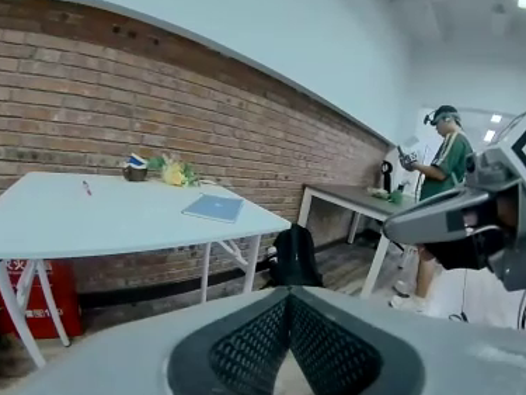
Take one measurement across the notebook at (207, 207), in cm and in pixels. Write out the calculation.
Real size ≈ 15.3 cm
Edges: (190, 205), (239, 211)
Size in the image = √((239 − 190)² + (211 − 205)²) = 49 px
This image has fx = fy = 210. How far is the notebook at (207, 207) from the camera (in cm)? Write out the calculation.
Depth = focal length × real size ÷ size in the image = 210 × 15.3 ÷ 49 = 65.6 cm
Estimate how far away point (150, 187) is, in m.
0.708
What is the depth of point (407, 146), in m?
2.960
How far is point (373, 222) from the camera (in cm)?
302.5
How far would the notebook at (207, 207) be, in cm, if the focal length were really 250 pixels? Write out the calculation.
Depth = focal length × real size ÷ size in the image = 250 × 15.3 ÷ 49 = 78.1 cm
